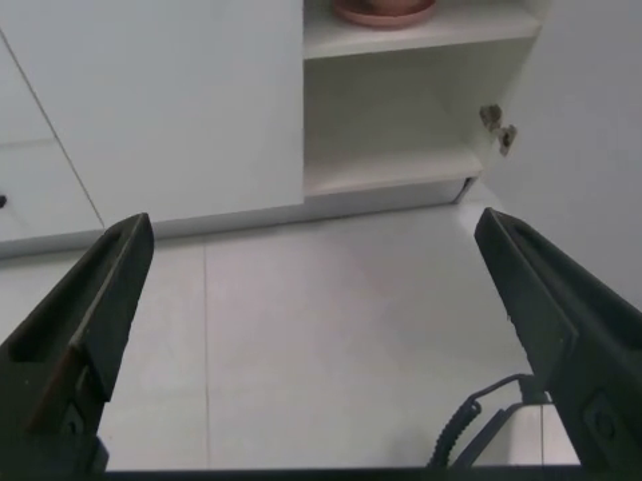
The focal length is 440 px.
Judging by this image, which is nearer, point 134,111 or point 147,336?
point 134,111

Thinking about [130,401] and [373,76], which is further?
[373,76]

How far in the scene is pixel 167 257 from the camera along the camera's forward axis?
0.869 metres

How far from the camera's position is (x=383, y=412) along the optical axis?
2.320ft

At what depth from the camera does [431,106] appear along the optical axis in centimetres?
102.4

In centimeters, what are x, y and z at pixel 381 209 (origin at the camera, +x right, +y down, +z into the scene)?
(12.8, -6.9, 97.3)

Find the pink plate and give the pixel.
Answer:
(384, 11)

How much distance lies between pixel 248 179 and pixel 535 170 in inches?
19.33

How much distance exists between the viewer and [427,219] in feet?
3.228

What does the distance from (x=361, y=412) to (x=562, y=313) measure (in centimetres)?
66.6

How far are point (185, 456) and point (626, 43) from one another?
0.830 metres

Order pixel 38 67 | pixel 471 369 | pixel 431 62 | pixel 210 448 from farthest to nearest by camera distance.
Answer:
pixel 431 62
pixel 471 369
pixel 210 448
pixel 38 67

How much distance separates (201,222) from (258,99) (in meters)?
0.325

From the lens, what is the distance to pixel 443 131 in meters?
0.969

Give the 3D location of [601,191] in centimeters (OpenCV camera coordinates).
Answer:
(40.0, -7.0, 65.5)

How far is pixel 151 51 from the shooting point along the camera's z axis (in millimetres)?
562

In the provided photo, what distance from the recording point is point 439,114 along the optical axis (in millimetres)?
1007

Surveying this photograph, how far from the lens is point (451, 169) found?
889 millimetres
